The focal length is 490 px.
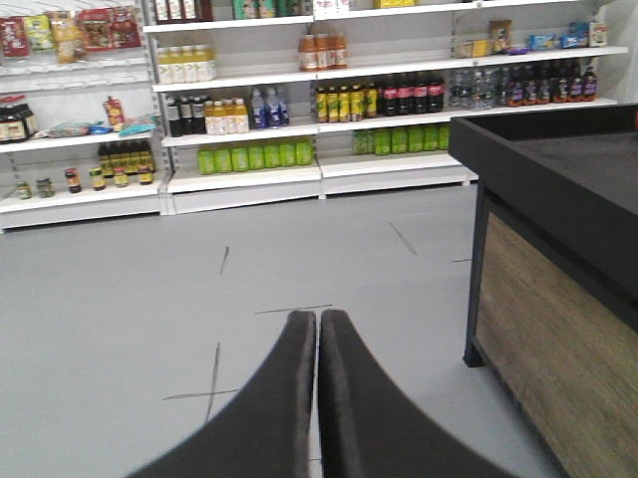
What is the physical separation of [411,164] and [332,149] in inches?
22.07

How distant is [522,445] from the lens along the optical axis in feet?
4.008

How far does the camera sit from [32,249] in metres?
2.522

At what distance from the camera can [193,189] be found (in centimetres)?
282.3

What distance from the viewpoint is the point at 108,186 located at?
9.551 ft

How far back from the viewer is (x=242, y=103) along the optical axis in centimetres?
279.7

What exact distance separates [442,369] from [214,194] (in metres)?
1.781

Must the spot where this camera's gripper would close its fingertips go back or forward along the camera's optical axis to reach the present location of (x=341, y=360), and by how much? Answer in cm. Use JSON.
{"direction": "back", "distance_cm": 2.9}

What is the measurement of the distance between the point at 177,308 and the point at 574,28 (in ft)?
9.239

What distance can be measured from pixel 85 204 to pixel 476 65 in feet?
7.664

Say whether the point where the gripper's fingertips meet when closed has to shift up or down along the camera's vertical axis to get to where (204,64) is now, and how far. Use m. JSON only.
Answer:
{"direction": "up", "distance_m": 0.906}

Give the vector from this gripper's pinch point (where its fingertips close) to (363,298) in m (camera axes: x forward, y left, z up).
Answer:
(1.777, -0.177, -0.252)

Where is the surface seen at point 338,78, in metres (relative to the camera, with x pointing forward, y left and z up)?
(2.994, -0.129, 0.896)

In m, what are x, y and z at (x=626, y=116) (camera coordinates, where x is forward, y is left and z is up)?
(1.314, -0.820, 0.291)

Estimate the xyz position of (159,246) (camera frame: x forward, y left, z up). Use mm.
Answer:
(2467, 785, -106)

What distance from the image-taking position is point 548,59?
2.979 meters

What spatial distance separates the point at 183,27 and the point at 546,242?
223.6 centimetres

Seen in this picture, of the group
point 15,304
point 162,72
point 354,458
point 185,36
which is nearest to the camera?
point 354,458

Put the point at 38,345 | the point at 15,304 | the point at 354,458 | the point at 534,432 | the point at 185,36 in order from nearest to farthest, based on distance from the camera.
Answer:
the point at 354,458 → the point at 534,432 → the point at 38,345 → the point at 15,304 → the point at 185,36

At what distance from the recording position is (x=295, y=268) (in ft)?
7.070

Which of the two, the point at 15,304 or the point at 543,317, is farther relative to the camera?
the point at 15,304

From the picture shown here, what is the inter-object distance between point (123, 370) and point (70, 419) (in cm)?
21.5

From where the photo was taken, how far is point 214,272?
2173 mm

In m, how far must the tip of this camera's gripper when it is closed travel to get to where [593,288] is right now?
0.884

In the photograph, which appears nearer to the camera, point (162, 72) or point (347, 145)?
point (162, 72)

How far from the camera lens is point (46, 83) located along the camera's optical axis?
2.878 meters
